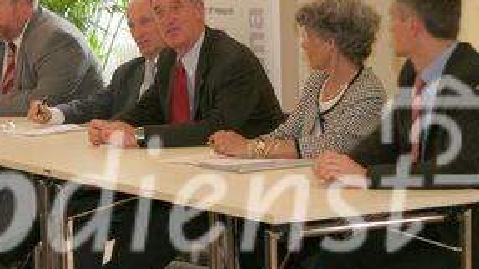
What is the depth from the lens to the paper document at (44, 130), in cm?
615.6
